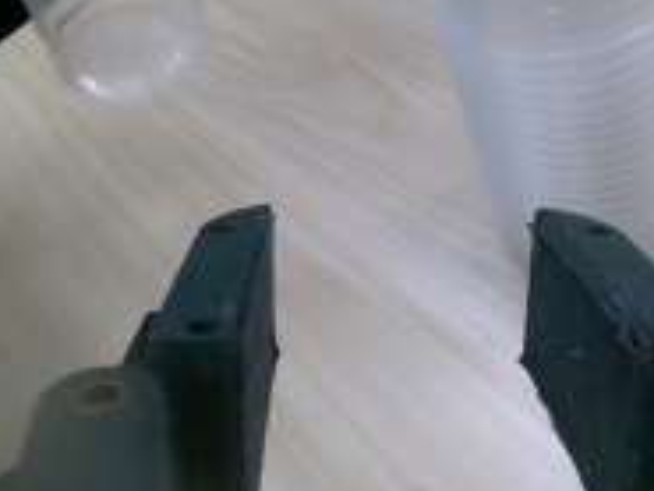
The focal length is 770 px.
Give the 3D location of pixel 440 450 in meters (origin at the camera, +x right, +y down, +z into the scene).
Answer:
(0.033, 0.059, 0.221)

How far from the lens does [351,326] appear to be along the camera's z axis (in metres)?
0.26

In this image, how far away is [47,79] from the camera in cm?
43.4

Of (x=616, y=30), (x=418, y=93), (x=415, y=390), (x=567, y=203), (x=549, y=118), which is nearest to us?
(x=616, y=30)

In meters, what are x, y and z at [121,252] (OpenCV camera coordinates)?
(-0.086, 0.003, 0.322)

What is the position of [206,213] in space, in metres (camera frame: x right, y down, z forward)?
(-0.049, -0.013, 0.318)

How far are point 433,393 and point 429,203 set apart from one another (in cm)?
7.5

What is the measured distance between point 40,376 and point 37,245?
0.242 ft

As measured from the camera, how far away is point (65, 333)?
30.5 cm

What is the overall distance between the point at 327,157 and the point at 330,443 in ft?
0.40

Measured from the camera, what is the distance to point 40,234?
35.0cm

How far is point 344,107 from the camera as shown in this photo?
326mm

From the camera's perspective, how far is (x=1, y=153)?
404 mm

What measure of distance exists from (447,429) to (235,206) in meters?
0.13

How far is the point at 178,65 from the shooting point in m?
0.23

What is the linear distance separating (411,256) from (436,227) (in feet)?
0.04

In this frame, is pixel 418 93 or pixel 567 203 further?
pixel 418 93

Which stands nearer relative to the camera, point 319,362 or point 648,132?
point 648,132

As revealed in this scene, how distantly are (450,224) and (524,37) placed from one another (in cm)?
10.6

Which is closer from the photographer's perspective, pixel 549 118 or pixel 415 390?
pixel 549 118

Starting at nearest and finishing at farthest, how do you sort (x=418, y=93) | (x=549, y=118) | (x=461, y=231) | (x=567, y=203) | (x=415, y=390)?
(x=549, y=118), (x=567, y=203), (x=415, y=390), (x=461, y=231), (x=418, y=93)

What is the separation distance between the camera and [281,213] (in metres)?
0.30

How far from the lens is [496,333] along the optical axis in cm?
23.6
